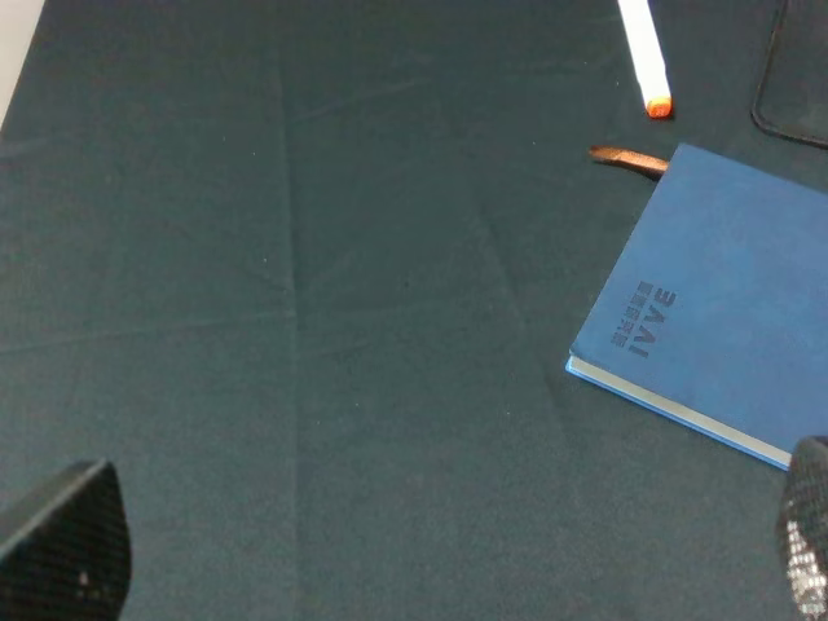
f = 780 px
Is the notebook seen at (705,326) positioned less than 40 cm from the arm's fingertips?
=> Yes.
